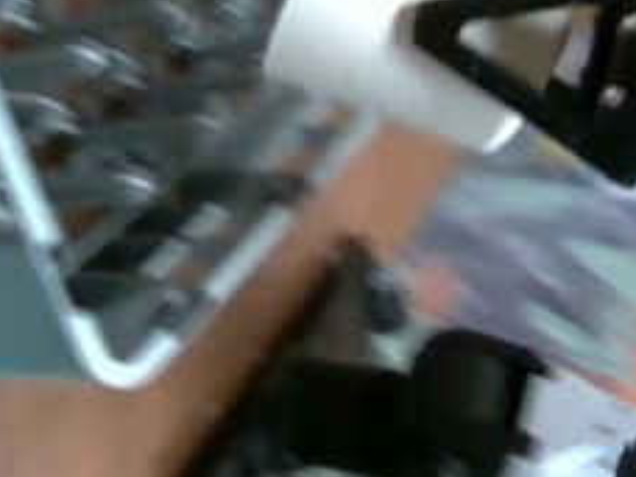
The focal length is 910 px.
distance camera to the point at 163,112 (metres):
0.47
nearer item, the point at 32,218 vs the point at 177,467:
point at 32,218
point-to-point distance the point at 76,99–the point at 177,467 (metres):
0.22
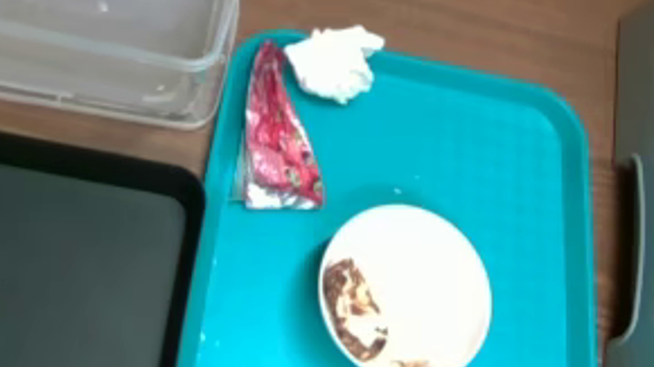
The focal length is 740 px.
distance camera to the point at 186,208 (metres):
0.52
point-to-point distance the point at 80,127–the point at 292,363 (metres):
0.23
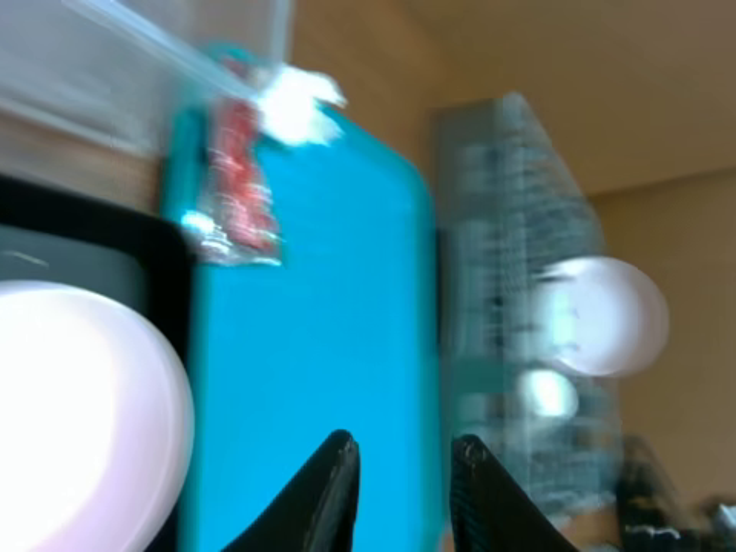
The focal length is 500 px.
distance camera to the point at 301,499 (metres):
0.07
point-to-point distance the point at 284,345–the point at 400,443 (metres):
0.18
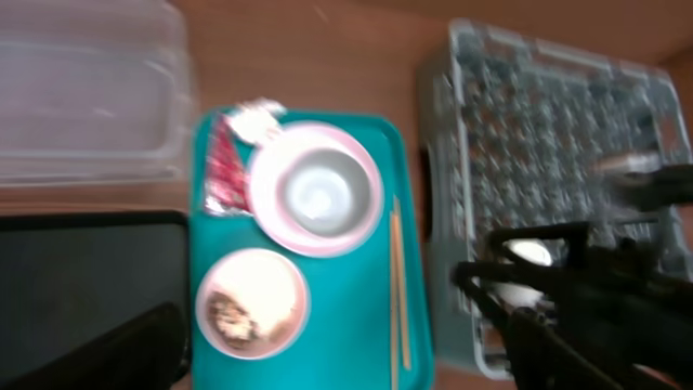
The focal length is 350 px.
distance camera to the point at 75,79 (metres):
0.44
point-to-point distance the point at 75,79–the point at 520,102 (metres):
0.68
